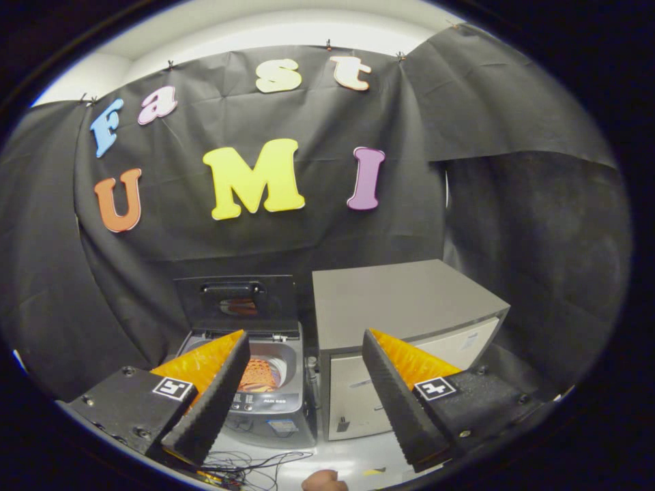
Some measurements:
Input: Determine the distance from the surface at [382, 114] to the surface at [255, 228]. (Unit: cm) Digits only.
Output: 76.4
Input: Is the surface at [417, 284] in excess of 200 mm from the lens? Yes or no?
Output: yes
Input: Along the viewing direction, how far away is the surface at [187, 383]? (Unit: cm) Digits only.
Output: 5.8
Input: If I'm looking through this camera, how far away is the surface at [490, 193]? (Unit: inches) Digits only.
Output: 23.0
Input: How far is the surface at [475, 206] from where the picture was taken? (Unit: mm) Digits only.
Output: 674
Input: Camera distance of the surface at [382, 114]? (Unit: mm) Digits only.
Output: 750
